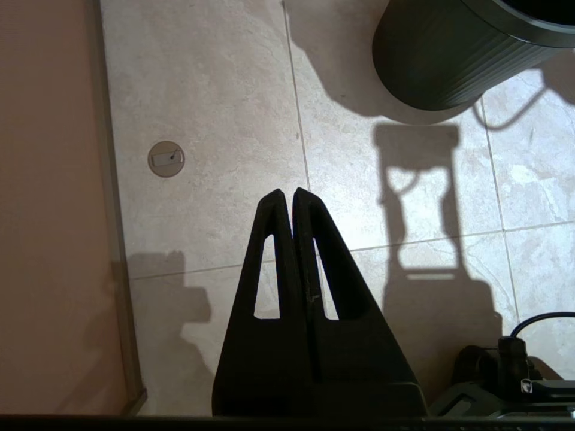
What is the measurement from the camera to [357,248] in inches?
25.14

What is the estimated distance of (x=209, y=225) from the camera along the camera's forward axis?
61.7 centimetres

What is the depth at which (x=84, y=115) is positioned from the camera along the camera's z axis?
1.714 ft

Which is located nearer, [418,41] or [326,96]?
[418,41]

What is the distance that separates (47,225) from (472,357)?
59.3 cm

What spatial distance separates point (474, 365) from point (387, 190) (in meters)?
0.286

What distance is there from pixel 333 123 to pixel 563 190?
0.395m

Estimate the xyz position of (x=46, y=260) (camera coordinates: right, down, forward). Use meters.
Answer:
(-0.250, 0.046, 0.381)

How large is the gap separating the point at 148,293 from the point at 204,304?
9.0 centimetres

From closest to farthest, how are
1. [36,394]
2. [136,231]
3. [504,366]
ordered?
[36,394] → [504,366] → [136,231]

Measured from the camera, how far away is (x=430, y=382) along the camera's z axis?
2.071 feet

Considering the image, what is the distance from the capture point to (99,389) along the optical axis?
46.9cm

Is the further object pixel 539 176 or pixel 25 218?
pixel 539 176

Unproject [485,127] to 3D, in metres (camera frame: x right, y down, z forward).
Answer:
(0.325, -0.146, 0.676)

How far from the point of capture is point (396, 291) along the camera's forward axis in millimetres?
638

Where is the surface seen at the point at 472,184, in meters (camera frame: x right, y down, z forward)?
(0.299, -0.050, 0.665)

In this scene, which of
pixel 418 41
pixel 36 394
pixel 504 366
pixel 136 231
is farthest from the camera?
pixel 136 231

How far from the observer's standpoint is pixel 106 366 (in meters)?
0.496

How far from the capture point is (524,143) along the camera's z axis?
68.0 centimetres

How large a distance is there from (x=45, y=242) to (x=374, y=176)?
0.481 metres

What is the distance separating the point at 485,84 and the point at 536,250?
0.294 meters

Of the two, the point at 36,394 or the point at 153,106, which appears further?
the point at 153,106

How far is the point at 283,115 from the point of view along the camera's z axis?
2.114 feet
